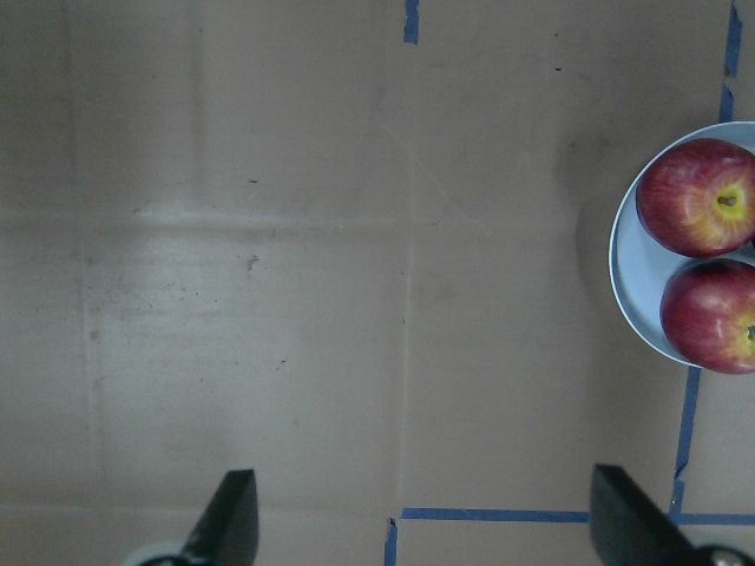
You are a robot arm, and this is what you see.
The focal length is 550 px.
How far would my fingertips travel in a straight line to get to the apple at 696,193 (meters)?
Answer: I estimate 0.286 m.
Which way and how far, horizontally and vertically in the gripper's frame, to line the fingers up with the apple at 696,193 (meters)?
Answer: The gripper should go 0.185 m right and 0.095 m up.
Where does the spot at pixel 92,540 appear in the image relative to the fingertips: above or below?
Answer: In the image, the spot at pixel 92,540 is below the fingertips.
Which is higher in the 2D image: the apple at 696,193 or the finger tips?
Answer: In the 2D image, the apple at 696,193 appears higher than the finger tips.
